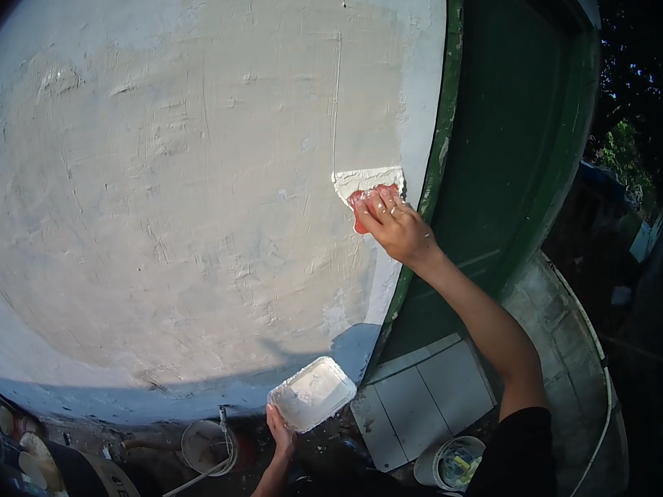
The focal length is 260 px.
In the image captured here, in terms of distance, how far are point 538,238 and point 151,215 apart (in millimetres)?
1548

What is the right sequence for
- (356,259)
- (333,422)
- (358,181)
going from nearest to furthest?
(358,181)
(356,259)
(333,422)

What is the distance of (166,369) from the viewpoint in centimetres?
57.1

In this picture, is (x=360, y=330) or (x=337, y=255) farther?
(x=360, y=330)

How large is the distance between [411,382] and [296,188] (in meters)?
1.55

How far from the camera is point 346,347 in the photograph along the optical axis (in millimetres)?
835

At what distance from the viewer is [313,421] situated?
17.54 inches

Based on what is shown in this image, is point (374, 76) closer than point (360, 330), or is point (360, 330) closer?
point (374, 76)

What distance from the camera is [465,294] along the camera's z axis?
0.32 m

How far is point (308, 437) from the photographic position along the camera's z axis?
1236 millimetres

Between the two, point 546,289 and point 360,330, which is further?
point 546,289

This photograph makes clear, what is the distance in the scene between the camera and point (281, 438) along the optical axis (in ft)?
1.29

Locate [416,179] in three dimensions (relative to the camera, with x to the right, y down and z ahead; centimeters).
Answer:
(15.9, -12.8, 44.0)

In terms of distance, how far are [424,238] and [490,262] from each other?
106.7cm

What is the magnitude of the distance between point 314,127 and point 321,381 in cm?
50.7

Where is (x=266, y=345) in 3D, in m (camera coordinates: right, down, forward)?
(-0.175, 0.262, 0.638)

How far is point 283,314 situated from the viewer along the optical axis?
0.57 meters

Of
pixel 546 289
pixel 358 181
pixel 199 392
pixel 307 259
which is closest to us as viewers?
pixel 358 181

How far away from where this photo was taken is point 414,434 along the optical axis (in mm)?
1204

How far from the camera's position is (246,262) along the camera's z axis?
1.401 ft

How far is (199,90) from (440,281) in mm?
403

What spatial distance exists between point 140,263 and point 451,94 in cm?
62.0

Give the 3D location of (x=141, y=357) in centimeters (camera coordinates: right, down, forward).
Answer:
(-51.1, 29.8, 49.7)
